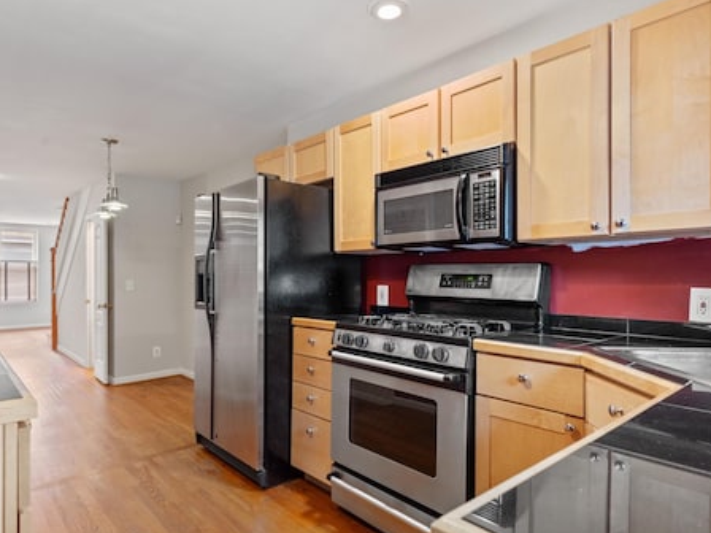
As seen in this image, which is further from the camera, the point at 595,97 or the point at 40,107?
the point at 40,107

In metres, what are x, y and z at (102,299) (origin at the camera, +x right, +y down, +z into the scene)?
(-2.92, 0.38, 5.13)

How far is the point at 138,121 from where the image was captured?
3.42 meters

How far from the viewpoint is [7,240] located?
9372mm

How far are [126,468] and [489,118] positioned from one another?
9.59 ft

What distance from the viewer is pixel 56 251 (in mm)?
7240

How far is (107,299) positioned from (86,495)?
3.04m

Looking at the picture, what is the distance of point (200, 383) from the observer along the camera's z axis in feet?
10.5

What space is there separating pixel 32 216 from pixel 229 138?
273 inches

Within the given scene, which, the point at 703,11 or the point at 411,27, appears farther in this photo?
the point at 411,27

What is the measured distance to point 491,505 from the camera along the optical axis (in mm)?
553

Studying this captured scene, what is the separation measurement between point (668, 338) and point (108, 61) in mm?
3009

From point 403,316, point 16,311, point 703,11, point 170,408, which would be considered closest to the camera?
point 703,11

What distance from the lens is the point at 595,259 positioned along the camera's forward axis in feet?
7.07

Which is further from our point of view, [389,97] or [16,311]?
[16,311]

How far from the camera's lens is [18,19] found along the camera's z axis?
81.0 inches

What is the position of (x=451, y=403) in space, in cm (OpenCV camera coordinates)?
(39, 57, 192)

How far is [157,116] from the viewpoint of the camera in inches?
132

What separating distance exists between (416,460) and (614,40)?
185 cm

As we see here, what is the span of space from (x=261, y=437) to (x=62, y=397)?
3.03 metres

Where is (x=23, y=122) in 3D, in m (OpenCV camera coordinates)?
(-2.51, -1.08, 3.37)

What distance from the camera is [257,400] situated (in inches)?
105

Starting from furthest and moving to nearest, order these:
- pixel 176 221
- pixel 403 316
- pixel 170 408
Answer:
pixel 176 221, pixel 170 408, pixel 403 316
